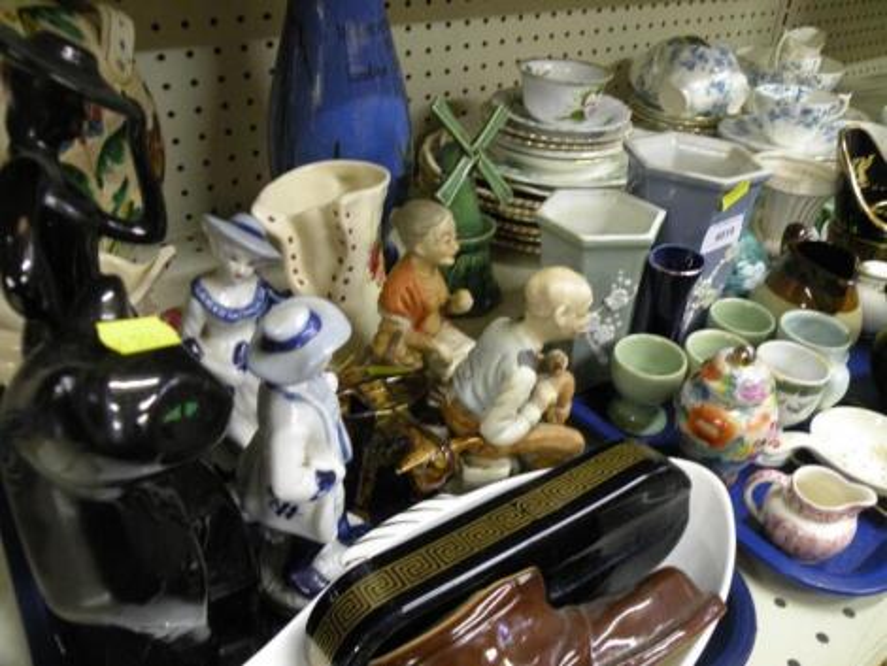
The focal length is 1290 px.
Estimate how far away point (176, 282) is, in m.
1.240
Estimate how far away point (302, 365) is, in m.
0.836
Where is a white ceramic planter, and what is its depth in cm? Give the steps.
Pixel: (602, 261)
Edge pixels: (599, 191), (602, 380)
Apparent span = √((602 − 599)² + (380 − 191)²) = 189 px
True span ≈ 16.6 cm
Depth = focal length × true span ÷ apparent span = 1290 × 16.6 ÷ 189 = 113.3 cm
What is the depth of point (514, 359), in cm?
99.8
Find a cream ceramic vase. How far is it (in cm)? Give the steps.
Pixel: (331, 234)
Edge pixels: (308, 165), (365, 346)
Apparent span = √((365 − 308)² + (346 − 165)²) = 190 px
True span ≈ 15.3 cm
Depth = focal length × true span ÷ apparent span = 1290 × 15.3 ÷ 190 = 103.9 cm
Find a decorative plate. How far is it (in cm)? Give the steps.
Pixel: (572, 131)
Edge pixels: (491, 100), (629, 125)
Apparent span = √((629 − 491)² + (125 − 100)²) = 140 px
True span ≈ 14.6 cm
Depth = focal length × true span ÷ apparent span = 1290 × 14.6 ÷ 140 = 134.5 cm
